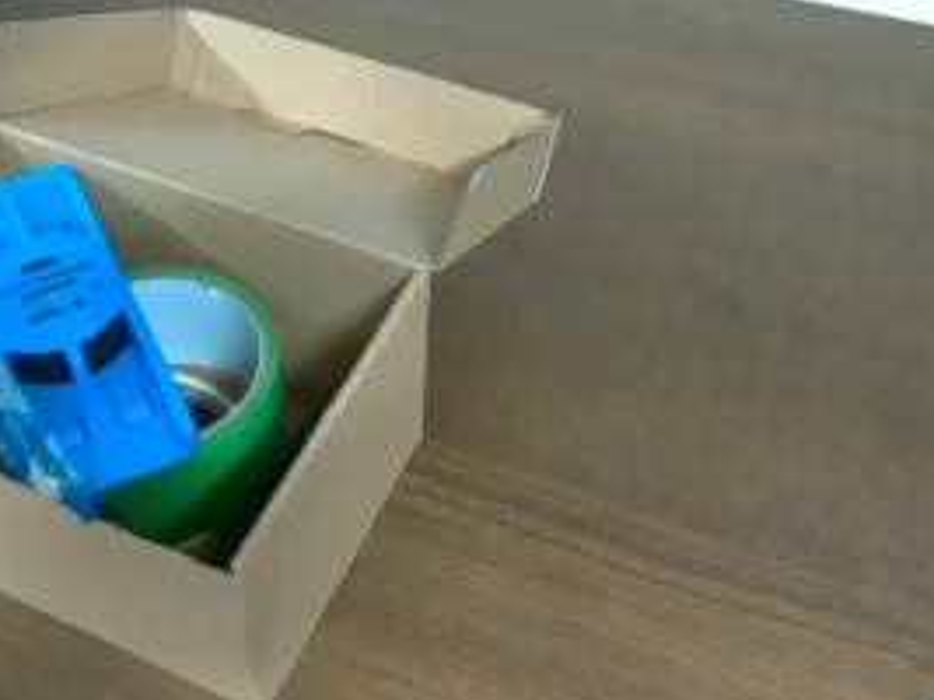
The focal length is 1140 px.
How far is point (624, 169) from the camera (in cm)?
58.6
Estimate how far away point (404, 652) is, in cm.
41.3
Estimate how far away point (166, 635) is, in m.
0.386
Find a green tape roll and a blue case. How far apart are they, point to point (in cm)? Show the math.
Green tape roll: at (201, 498), depth ≈ 39.1 cm
Blue case: at (22, 236), depth ≈ 41.5 cm
Difference in the image plane ≈ 11.5 cm
Depth difference = 41.5 - 39.1 = 2.4 cm
Distance = sqrt(difference in the image plane^2 + depth difference^2) = sqrt(11.5^2 + 2.4^2) = 11.7 cm
